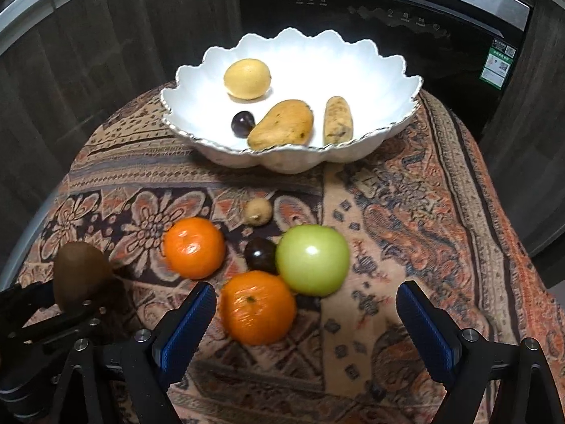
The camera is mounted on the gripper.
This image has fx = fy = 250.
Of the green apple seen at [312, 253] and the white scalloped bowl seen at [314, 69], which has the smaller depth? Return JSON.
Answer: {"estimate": "green apple"}
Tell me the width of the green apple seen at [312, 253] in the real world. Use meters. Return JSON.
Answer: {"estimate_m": 0.046}
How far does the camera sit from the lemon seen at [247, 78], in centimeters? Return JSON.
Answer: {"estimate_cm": 26.1}
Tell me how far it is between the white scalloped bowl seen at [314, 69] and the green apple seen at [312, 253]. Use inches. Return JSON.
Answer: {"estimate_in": 11.4}
